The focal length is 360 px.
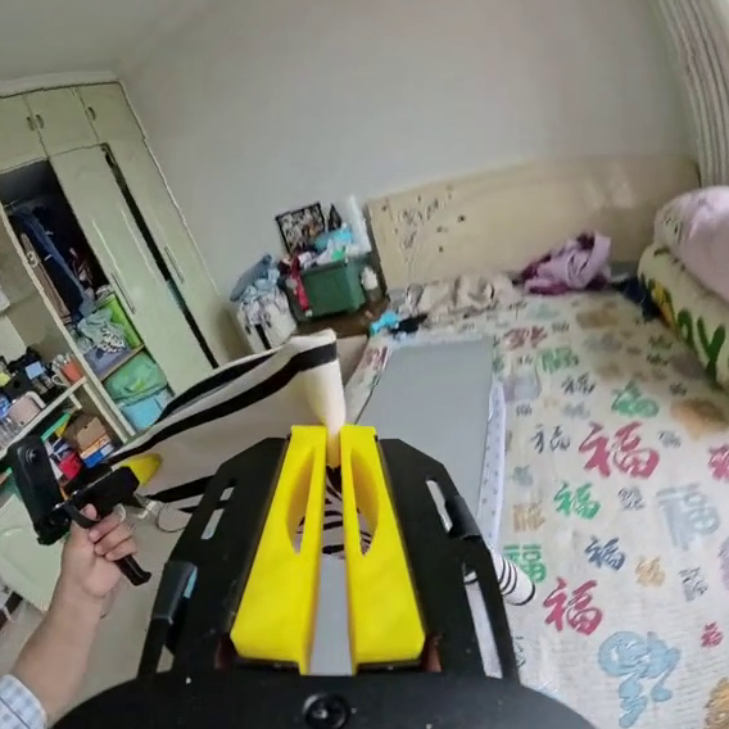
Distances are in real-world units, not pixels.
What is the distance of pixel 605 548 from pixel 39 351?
369.6cm

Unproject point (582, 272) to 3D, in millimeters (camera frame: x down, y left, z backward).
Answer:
(-593, -1289, -1966)

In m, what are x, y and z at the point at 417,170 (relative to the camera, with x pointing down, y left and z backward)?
(-1.365, -0.379, -2.394)

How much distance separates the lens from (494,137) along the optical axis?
6.967 ft

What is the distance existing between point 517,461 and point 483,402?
1.123 ft

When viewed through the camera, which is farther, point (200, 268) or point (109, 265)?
point (200, 268)

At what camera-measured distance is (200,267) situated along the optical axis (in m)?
3.273

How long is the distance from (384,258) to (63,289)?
7.917ft

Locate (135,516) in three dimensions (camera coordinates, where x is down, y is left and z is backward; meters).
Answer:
(1.101, 1.771, -2.266)

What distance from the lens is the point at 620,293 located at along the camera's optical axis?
1.858 m

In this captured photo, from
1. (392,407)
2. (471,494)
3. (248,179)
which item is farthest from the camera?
(248,179)

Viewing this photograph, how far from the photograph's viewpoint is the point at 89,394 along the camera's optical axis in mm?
2193

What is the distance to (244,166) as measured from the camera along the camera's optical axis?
2734 mm

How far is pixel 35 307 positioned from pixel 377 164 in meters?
2.769

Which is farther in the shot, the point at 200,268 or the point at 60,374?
the point at 200,268

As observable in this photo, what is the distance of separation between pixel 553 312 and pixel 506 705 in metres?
2.110

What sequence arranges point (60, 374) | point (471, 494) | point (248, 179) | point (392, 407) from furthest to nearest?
point (248, 179)
point (60, 374)
point (392, 407)
point (471, 494)

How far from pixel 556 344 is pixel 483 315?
0.553m

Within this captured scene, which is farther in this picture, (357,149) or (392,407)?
(357,149)

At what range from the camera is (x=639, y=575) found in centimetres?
59.8

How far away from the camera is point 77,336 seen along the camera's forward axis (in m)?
2.261

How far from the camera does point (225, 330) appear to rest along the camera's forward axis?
11.193 feet

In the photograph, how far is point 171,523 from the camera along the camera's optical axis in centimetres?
212.6
